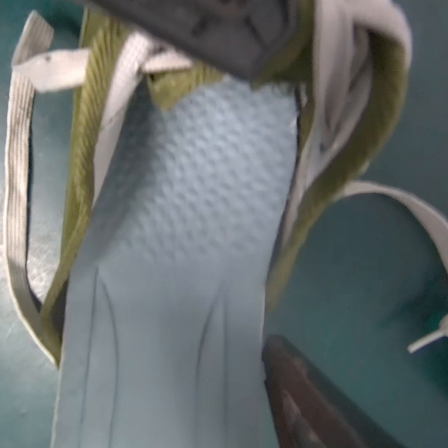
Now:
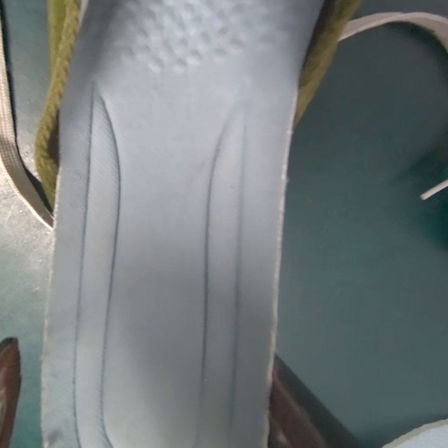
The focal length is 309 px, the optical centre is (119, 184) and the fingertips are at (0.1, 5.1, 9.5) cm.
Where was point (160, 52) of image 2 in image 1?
[153, 244]
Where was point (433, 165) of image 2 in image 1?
[418, 314]
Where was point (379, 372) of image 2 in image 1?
out of view
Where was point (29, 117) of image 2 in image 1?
[40, 245]
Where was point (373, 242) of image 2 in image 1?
[368, 387]
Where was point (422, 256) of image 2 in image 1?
[420, 407]
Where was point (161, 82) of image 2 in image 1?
[154, 269]
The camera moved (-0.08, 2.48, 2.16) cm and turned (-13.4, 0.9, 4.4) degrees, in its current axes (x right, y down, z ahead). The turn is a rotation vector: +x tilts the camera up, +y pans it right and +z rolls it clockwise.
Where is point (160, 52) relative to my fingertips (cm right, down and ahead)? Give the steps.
In image 1: (153, 244)
Lens distortion: small, but non-square pixels can throw off triangulation
Estimated depth ≈ 7.8 cm
Right of the camera ≈ 1.0 cm
Down from the camera ≈ -3.1 cm
Offset = (right, down, depth) - fingertips = (1.0, -3.1, 7.8) - (0.1, 5.1, 9.5) = (0.9, -8.2, -1.7) cm
Between the fingers? no
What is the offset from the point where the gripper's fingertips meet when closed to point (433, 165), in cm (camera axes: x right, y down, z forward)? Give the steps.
In image 1: (418, 314)
Lens distortion: small, but non-square pixels can throw off triangulation
Estimated depth ≈ 17.5 cm
Right of the camera = (x - centre x) × depth / focal length = (433 - 119) × 17.5 / 309 = 17.8 cm
Down from the camera = (y - centre y) × depth / focal length = (165 - 184) × 17.5 / 309 = -1.1 cm
Offset = (right, down, depth) - fingertips = (17.8, -1.1, 17.5) - (0.1, 5.1, 9.5) = (17.7, -6.2, 8.0) cm
Between the fingers? no
